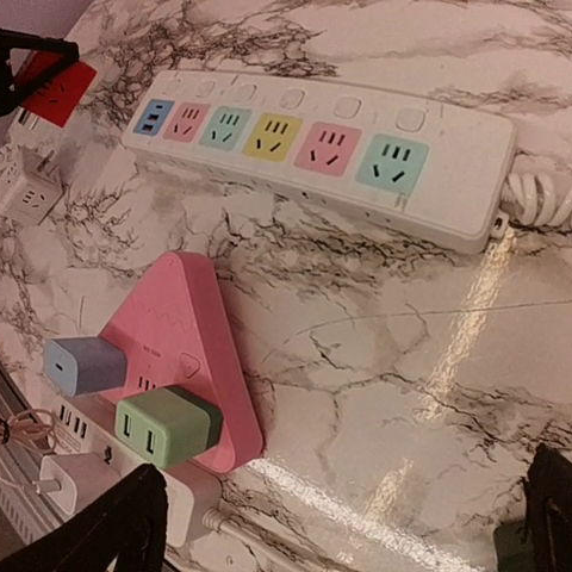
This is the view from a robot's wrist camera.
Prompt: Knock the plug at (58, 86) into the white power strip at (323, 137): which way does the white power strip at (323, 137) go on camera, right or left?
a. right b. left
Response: a

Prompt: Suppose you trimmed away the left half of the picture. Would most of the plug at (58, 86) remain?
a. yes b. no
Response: b

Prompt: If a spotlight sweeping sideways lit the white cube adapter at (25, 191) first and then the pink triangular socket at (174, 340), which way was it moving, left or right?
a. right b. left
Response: a

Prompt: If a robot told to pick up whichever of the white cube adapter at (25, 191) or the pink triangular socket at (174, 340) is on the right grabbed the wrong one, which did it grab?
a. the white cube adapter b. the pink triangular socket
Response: a

